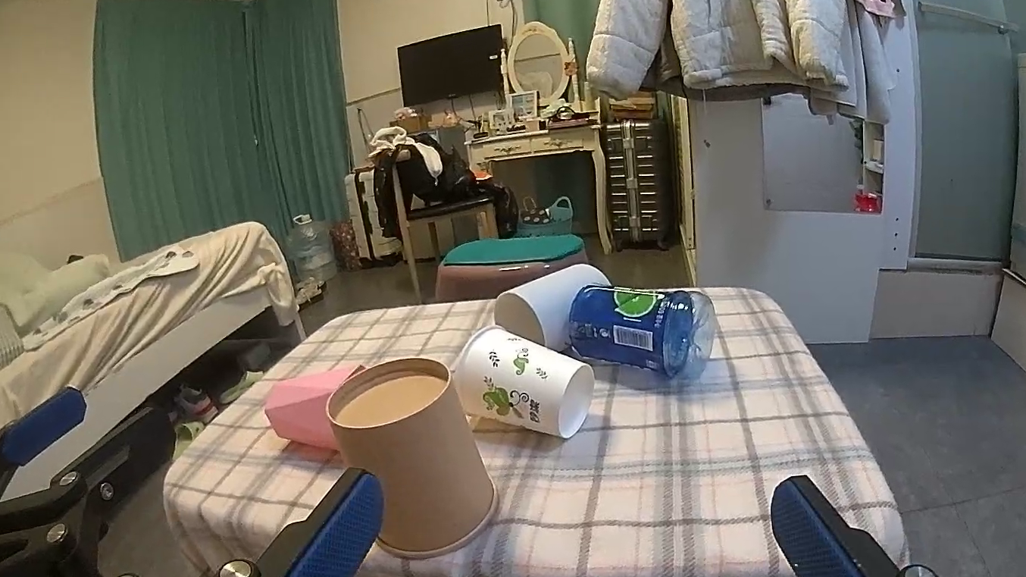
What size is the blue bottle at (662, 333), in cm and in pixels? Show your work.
Actual size ≈ 12.1 cm
Endpoints: (569, 328), (713, 336)
Size in the image = sqrt((713 - 569)^2 + (336 - 328)^2) = 144 px
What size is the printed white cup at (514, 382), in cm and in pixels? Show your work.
Actual size ≈ 10.1 cm
Endpoints: (457, 359), (587, 413)
Size in the image = sqrt((587 - 457)^2 + (413 - 359)^2) = 141 px
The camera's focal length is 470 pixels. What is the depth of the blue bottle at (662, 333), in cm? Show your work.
Depth = focal length * actual size / size in the image = 470 * 12.1 / 144 = 39.5 cm
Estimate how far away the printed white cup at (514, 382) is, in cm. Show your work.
Depth = focal length * actual size / size in the image = 470 * 10.1 / 141 = 33.7 cm
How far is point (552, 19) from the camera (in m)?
2.367
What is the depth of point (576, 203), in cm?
265.5
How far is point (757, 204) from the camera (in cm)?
124.9
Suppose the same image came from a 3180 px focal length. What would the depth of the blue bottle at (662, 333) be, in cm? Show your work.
Depth = focal length * actual size / size in the image = 3180 * 12.1 / 144 = 267.2 cm
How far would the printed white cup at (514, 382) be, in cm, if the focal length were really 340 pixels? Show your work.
Depth = focal length * actual size / size in the image = 340 * 10.1 / 141 = 24.4 cm
